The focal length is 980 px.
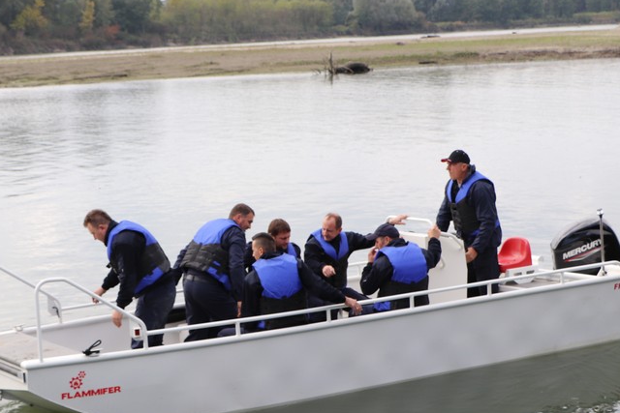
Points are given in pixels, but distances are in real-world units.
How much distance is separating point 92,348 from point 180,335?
1.51 metres

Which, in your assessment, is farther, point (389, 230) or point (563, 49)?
point (563, 49)

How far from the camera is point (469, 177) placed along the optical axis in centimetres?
972

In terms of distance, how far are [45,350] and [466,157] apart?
448 cm

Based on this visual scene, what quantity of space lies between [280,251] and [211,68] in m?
52.1

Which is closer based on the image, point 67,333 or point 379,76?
point 67,333

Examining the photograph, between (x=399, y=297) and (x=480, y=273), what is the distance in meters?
1.50

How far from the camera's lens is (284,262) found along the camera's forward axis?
842 cm

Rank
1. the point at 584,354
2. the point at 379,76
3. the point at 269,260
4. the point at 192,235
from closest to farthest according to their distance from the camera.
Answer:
the point at 269,260 → the point at 584,354 → the point at 192,235 → the point at 379,76

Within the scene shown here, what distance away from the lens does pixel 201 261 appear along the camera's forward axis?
830 centimetres

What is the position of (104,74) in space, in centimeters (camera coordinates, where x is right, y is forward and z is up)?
(-1242, 5841, 796)

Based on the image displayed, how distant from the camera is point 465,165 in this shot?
31.6ft

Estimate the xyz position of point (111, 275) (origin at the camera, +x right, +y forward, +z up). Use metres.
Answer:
(-1.74, 8.52, -0.61)

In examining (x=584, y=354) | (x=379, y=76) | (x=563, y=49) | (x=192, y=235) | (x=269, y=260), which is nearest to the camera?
(x=269, y=260)

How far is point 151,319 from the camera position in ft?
27.7

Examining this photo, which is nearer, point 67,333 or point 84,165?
point 67,333

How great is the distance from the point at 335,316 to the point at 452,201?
175 centimetres

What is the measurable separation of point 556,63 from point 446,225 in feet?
156

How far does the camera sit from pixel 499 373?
950 cm

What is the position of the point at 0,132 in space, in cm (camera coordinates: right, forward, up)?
(-1025, 3180, 248)

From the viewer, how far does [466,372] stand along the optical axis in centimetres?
938

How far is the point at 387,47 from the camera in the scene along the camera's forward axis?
7215 centimetres

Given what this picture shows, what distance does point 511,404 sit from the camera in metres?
8.95
